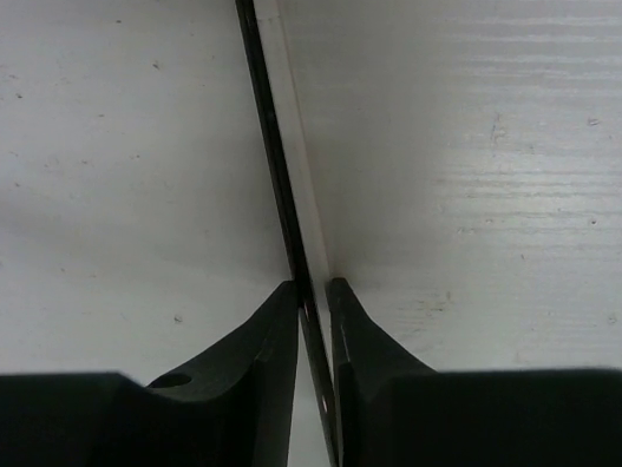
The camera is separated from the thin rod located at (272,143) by 13 cm.
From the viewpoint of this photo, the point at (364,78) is 11 cm away.
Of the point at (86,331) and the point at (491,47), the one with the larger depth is the point at (86,331).
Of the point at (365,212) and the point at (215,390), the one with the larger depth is the point at (365,212).
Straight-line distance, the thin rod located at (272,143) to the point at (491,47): 6 cm.
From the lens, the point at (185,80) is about 12 cm away.
